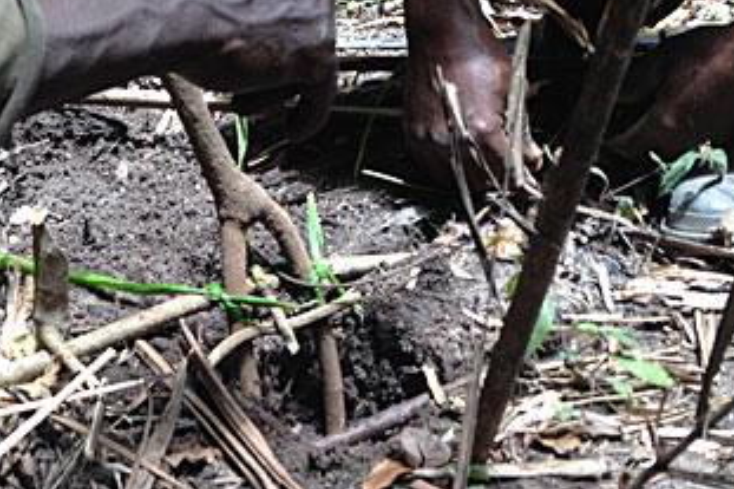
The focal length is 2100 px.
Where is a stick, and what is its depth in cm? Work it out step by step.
Location: (234, 230)
Edge pixels: (178, 79), (338, 428)
Size in the image = sqrt((338 - 178)^2 + (428 - 79)^2) = 384 px
Real size: about 26.6 cm
Distance from the camera = focal length * real size / size in the image = 2100 * 26.6 / 384 = 145.5 cm
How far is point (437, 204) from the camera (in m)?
1.644
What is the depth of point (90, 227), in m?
1.659
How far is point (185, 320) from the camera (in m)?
1.520
